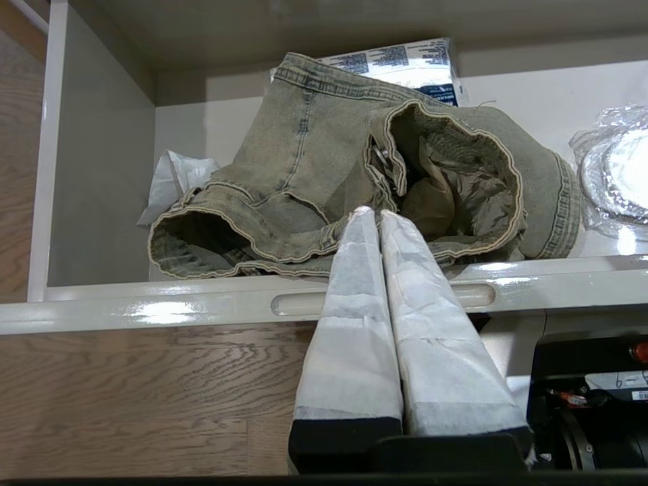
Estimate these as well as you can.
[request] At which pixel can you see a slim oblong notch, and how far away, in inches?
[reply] (304, 303), 11.6 inches
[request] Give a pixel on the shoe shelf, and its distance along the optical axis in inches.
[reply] I can't find the shoe shelf in this picture.
